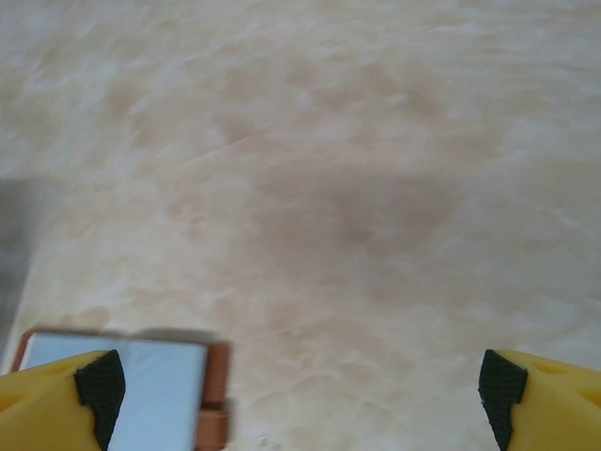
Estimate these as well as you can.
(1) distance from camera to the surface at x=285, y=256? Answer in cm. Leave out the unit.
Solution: 27.8
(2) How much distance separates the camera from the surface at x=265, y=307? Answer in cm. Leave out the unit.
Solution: 26.6
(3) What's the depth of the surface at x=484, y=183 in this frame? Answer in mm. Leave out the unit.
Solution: 282
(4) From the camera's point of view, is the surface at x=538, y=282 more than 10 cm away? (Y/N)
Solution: Y
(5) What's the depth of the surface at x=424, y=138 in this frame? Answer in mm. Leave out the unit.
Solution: 303
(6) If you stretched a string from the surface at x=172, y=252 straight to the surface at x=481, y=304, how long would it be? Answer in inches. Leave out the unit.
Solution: 9.0
